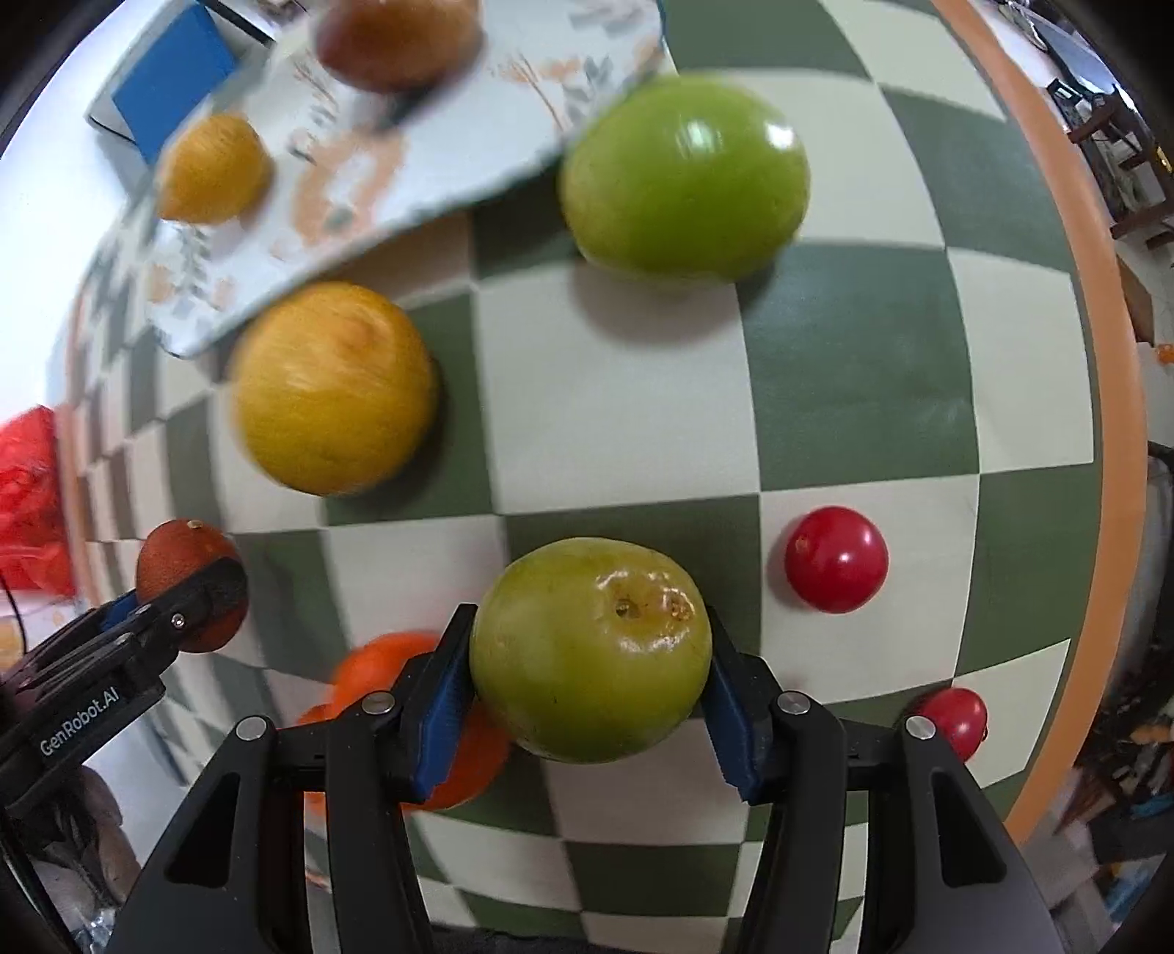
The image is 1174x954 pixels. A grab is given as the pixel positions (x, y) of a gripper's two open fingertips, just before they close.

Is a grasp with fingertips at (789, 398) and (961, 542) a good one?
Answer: No

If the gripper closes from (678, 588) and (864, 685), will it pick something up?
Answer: No

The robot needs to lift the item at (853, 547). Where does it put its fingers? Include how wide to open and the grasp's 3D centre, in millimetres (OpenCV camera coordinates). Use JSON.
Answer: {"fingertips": [[771, 622], [889, 488]], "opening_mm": 51, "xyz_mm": [69, 17, 111]}

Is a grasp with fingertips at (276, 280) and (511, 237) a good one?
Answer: No

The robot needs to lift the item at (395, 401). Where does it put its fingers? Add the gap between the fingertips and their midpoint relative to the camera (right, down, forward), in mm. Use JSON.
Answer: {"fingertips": [[352, 528], [376, 258]], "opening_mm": 78, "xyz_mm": [-63, -29, 112]}

